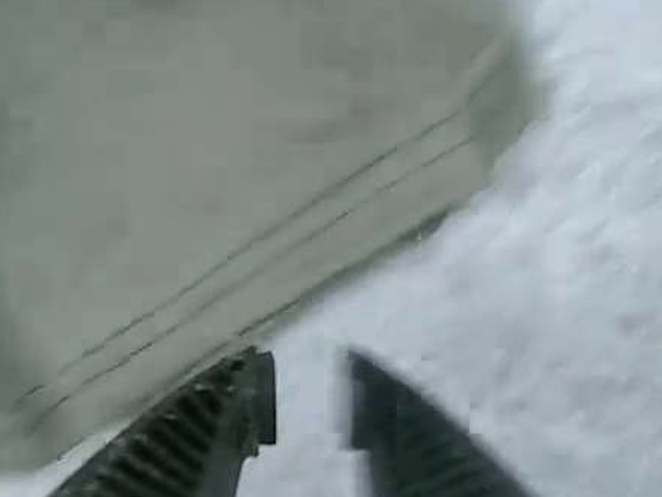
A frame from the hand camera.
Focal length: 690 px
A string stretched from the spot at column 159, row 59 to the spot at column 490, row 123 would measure 9.1 centimetres.
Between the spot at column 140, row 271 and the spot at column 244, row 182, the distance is 4.0 centimetres.
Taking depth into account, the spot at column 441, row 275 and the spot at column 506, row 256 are 2.0 centimetres apart.
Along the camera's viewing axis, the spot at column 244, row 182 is 19.2 centimetres out.
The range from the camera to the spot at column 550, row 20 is 18.6 centimetres.
